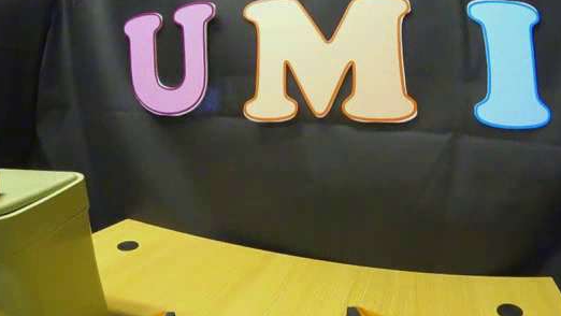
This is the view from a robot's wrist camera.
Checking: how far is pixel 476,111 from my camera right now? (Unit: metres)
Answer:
I'd say 0.589 m.
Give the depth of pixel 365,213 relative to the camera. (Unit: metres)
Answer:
The camera is 0.703 m from pixel 365,213.
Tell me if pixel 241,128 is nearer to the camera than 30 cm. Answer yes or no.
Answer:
no
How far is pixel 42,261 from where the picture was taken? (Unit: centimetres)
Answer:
29.6 cm, roughly.
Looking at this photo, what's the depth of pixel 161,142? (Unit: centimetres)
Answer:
It's 84.5 cm away.
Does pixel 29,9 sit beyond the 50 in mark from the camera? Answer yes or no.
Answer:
no
